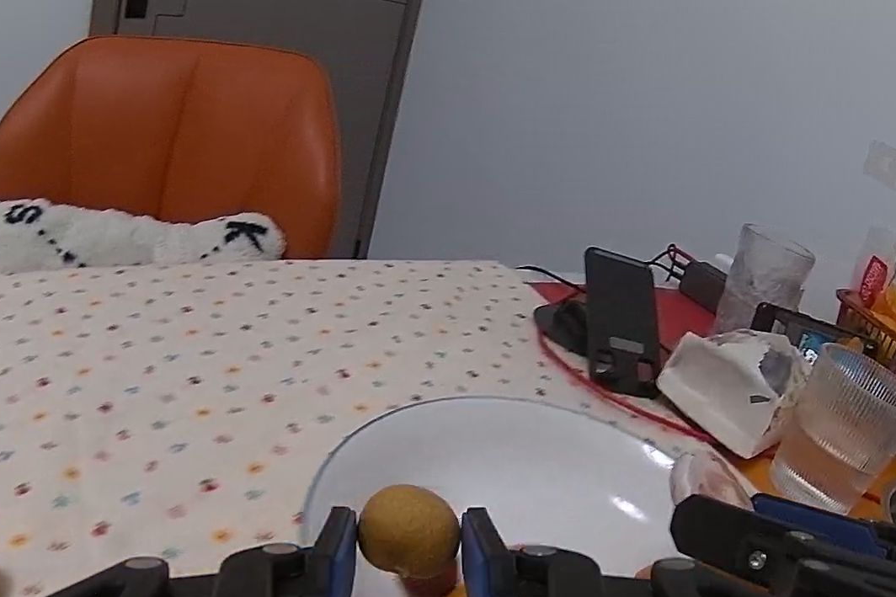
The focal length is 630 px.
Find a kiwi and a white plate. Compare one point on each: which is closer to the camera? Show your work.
Kiwi: pixel (407, 524), depth ≈ 15.1 cm
White plate: pixel (561, 478), depth ≈ 30.4 cm
Compare the depths: 15.1 < 30.4
Closer: kiwi
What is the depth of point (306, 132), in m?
0.670
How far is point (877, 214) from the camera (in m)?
0.646
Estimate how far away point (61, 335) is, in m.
0.346
